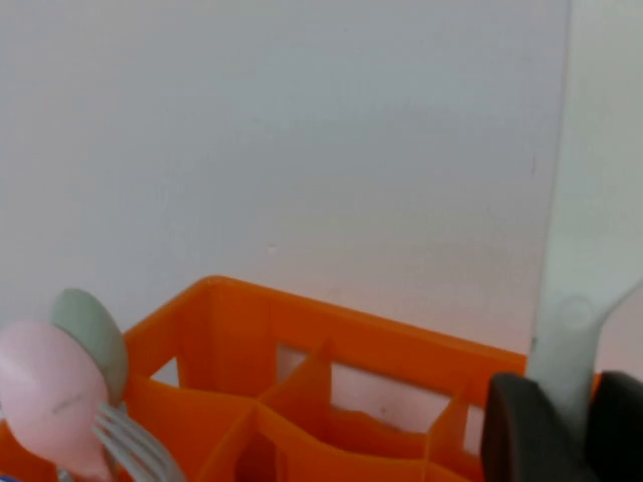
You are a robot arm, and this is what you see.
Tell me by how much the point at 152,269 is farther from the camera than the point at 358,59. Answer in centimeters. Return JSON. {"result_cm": 10.8}
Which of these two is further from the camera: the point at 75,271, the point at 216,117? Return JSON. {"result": "point at 75,271"}
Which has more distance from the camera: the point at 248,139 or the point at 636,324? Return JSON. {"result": "point at 248,139"}
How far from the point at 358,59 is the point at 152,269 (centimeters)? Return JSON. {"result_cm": 18.1}
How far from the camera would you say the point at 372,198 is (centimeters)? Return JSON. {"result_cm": 27.3}
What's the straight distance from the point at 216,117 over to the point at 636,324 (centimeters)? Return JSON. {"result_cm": 20.5}
